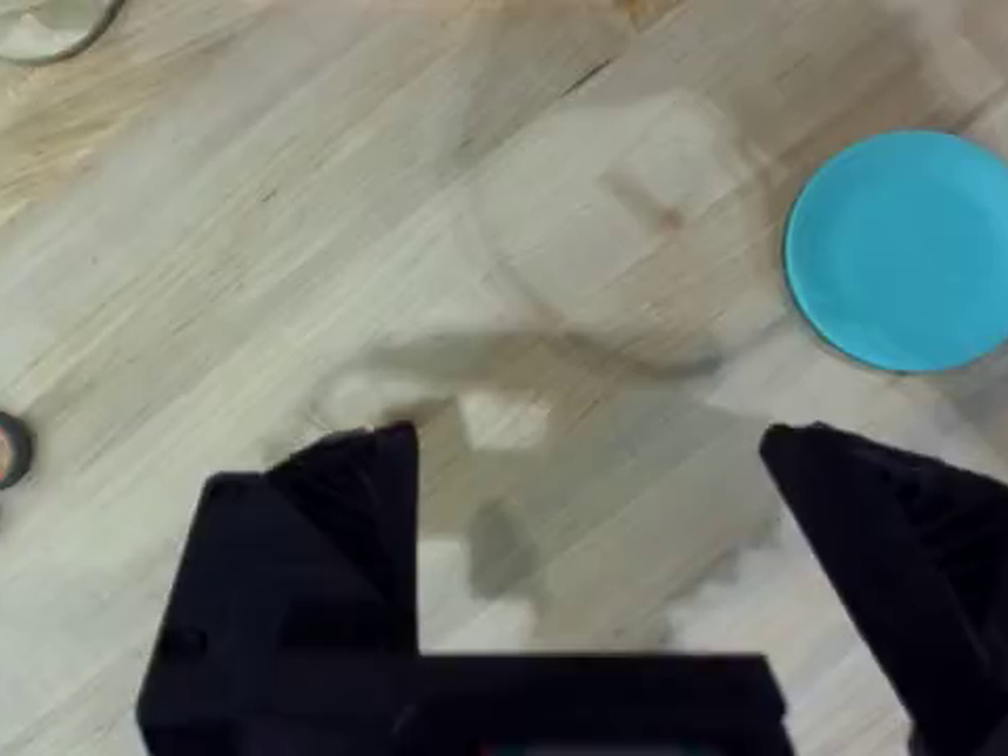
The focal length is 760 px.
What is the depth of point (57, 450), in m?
0.41
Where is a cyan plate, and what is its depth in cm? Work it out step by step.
Pixel: (914, 248)
Edges: (915, 131), (915, 372)
Apparent span = 372 - 131 = 241 px
Actual span ≈ 11.5 cm
Distance from the camera = focal length · actual span / apparent span = 760 · 11.5 / 241 = 36.3 cm
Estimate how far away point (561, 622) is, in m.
0.38
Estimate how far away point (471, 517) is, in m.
0.38
